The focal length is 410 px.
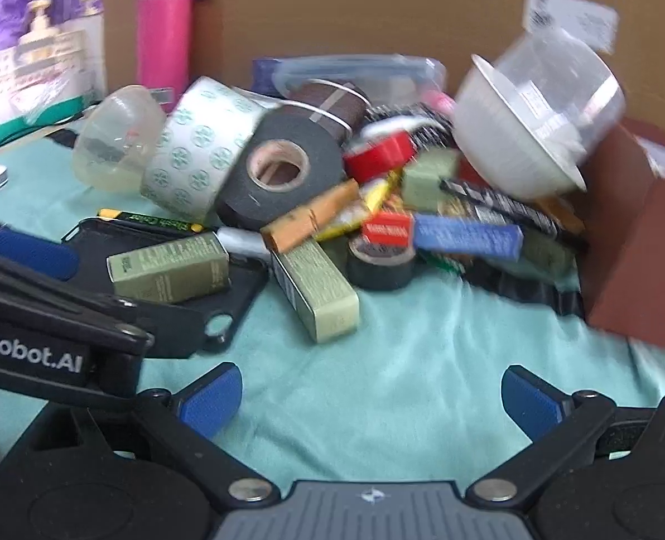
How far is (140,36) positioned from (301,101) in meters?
0.267

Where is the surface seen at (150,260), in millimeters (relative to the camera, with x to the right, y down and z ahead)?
(-91, -4, 193)

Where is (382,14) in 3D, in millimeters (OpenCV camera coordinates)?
(41, -239, 336)

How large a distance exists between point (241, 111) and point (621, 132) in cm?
24.3

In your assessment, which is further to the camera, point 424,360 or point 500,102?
point 500,102

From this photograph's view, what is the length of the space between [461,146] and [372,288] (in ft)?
0.375

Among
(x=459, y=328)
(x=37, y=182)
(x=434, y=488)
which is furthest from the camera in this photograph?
(x=37, y=182)

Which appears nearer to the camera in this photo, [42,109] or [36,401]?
[36,401]

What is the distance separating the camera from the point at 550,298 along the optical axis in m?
0.236

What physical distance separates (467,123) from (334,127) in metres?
0.093

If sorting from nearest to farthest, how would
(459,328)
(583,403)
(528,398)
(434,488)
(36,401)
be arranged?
1. (434,488)
2. (583,403)
3. (528,398)
4. (36,401)
5. (459,328)

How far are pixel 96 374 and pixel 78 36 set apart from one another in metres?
0.715

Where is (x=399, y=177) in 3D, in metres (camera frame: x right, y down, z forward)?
(0.040, -0.056, 0.244)

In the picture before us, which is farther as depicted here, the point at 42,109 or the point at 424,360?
the point at 42,109

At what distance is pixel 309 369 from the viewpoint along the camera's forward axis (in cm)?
17.9

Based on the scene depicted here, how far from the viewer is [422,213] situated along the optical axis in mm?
226

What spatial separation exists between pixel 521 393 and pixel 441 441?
56mm

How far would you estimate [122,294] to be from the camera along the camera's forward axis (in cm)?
18.5

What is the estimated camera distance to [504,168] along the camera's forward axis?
237 millimetres

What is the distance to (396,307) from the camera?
0.713 ft

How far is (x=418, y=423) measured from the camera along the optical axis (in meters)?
0.159

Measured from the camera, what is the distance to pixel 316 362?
0.182 metres

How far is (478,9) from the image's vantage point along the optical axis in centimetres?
29.7
